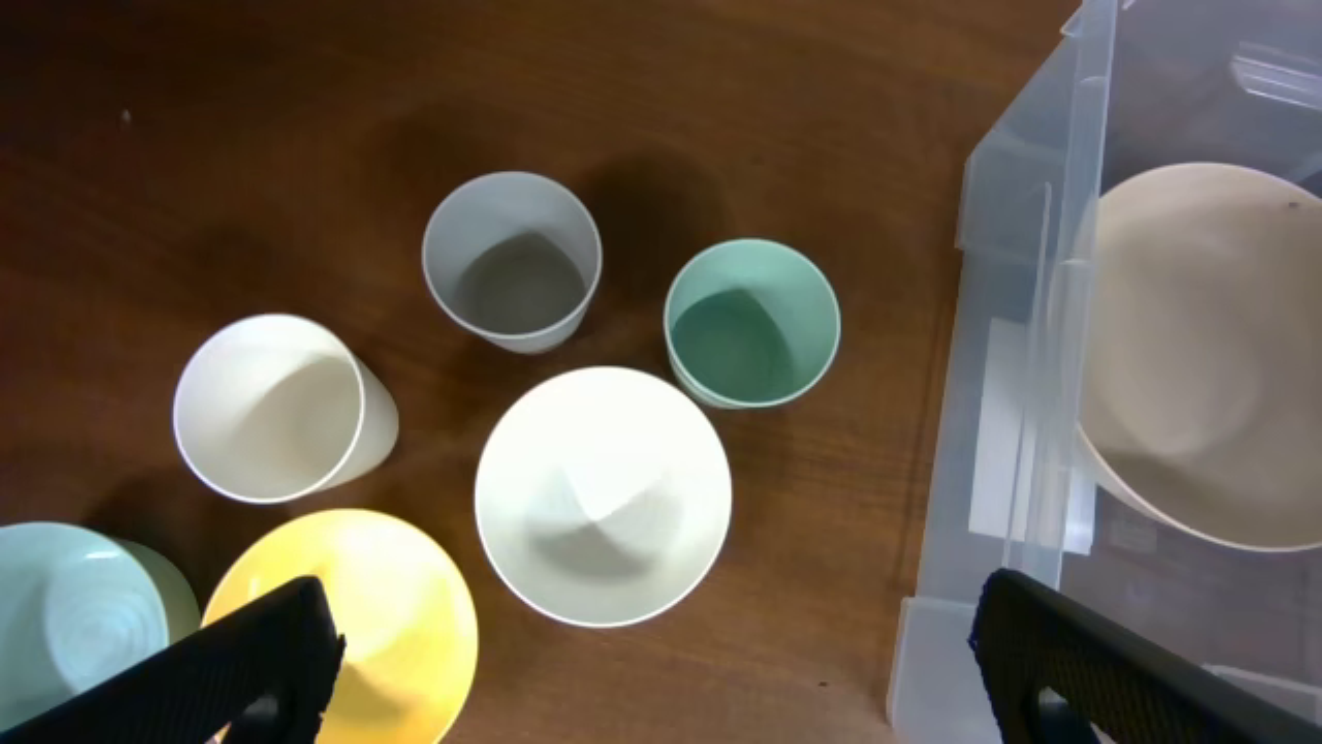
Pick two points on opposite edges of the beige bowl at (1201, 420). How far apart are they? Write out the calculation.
Real span: about 19.6 cm
Edge pixels: (1201, 164), (1201, 536)
Span in pixels = 536 - 164 = 372 px
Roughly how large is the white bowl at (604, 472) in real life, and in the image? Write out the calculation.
Real span: about 12.0 cm
Edge pixels: (603, 368), (603, 627)
Span in pixels = 627 - 368 = 259 px
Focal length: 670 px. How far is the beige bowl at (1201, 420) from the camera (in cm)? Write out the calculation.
Depth = focal length * real span / span in pixels = 670 * 19.6 / 372 = 35.3 cm
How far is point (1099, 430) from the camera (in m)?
0.38
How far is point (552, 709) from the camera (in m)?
0.34
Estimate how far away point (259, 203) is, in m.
0.38
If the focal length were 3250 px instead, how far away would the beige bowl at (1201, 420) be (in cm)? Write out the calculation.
Depth = focal length * real span / span in pixels = 3250 * 19.6 / 372 = 171.2 cm
